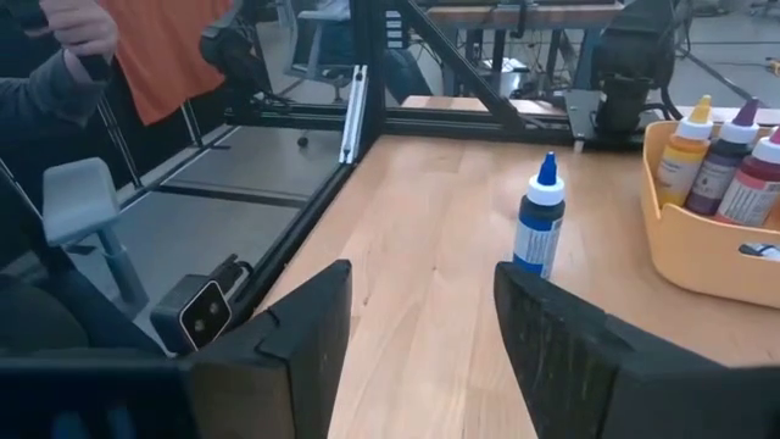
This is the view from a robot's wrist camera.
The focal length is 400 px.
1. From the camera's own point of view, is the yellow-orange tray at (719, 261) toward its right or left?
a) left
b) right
b)
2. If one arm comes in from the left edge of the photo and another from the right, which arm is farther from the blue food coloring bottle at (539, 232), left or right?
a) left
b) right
a)
